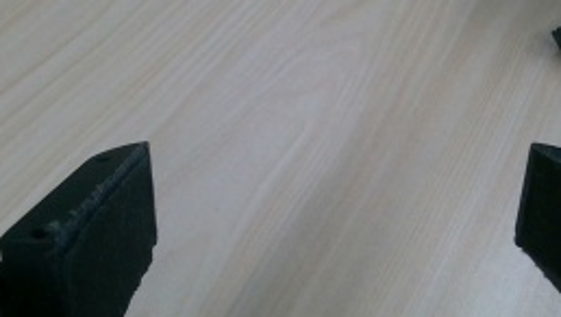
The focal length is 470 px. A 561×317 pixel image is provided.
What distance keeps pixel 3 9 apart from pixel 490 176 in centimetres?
28.3

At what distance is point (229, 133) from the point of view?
0.24m

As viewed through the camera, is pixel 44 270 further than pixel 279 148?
No

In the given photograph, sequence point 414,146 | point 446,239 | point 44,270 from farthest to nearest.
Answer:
1. point 414,146
2. point 446,239
3. point 44,270

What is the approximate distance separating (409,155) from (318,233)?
6.2 centimetres

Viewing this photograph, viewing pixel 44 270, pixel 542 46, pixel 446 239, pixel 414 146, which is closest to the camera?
pixel 44 270

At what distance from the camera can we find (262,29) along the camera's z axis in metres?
0.27

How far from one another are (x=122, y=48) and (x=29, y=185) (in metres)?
0.09

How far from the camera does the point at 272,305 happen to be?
20.3cm

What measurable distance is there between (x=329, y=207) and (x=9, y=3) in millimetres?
219

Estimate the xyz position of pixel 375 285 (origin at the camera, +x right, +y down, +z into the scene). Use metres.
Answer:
(0.041, 0.055, 0.207)

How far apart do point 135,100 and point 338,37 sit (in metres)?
0.12

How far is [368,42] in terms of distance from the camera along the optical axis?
0.876ft

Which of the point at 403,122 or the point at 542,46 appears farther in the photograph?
the point at 542,46

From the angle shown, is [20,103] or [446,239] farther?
[20,103]

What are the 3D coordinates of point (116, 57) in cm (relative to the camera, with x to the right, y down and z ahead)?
(-8.9, -5.5, 25.7)

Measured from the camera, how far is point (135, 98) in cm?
24.6

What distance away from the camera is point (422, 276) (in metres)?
0.21

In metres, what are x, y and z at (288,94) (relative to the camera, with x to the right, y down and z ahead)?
(0.004, -0.034, 0.249)

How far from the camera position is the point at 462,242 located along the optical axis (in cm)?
21.6

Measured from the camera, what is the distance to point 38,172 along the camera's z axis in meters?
0.23

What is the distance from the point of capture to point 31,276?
2.55 inches
